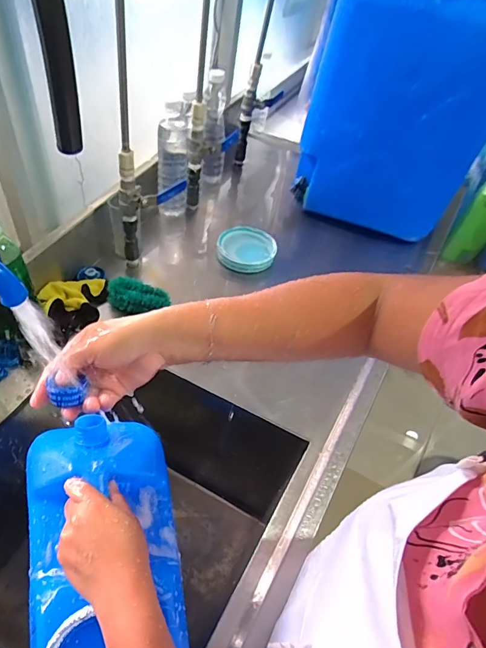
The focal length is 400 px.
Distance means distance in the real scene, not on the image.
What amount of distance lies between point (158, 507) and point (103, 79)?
820 millimetres

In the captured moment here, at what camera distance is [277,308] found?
41.0 centimetres

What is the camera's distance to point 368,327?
423mm

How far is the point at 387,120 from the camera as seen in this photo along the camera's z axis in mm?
931

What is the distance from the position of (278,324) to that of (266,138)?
1.060m

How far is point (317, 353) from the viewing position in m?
0.431

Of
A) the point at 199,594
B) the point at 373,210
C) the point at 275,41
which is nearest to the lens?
the point at 199,594

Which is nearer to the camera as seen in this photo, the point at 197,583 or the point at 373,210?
the point at 197,583

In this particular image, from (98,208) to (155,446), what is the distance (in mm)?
527

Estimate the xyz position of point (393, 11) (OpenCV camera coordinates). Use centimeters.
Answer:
(21.1, -45.5, 86.7)

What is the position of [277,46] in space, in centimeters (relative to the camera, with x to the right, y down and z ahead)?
(5.8, -77.1, 154.0)

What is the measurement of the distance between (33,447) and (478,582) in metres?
0.419

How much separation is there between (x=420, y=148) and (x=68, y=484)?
91.5cm

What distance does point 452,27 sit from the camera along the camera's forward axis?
84.8 centimetres

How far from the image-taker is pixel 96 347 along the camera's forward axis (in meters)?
0.356

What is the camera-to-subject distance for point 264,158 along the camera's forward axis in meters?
1.334

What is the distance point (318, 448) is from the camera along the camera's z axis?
0.613m

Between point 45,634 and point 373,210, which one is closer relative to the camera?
point 45,634

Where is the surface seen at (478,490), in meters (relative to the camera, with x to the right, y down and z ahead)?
(0.140, 0.107, 0.255)

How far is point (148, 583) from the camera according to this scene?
0.284 m

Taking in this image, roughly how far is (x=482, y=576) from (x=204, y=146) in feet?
3.006

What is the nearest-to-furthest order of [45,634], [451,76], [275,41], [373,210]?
[45,634], [451,76], [373,210], [275,41]
